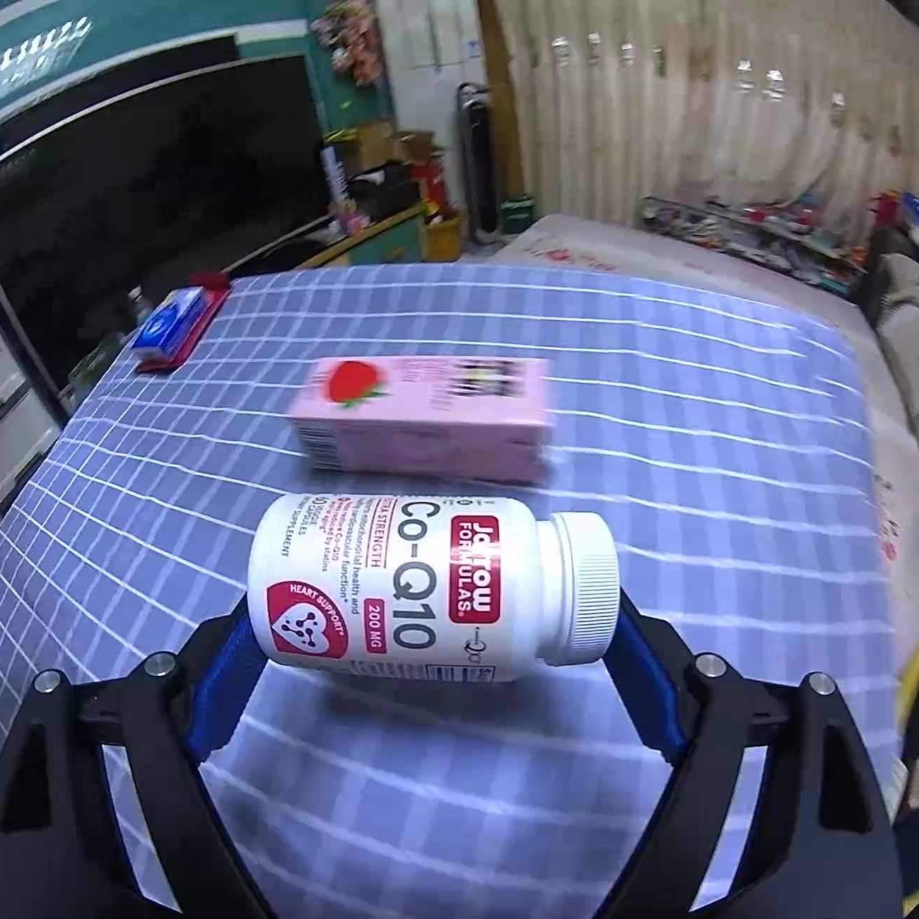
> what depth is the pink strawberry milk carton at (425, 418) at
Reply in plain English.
That's 18.2 cm.
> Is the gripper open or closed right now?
Closed around an object
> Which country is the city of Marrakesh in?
Morocco
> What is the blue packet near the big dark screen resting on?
Something flat and red
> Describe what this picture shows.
A black and blue gripper holds a white bottle sideways above a blue and white checked cloth in a cluttered room, with a pink carton and other items further back.
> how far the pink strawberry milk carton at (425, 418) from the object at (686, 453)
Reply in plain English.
Estimated: 13.3 cm.
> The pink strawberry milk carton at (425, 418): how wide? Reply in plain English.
5.7 cm or so.
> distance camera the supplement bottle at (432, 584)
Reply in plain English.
Close to 8.6 cm.
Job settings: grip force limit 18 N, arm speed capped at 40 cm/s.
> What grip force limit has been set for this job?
The grip force limit is 18 N.
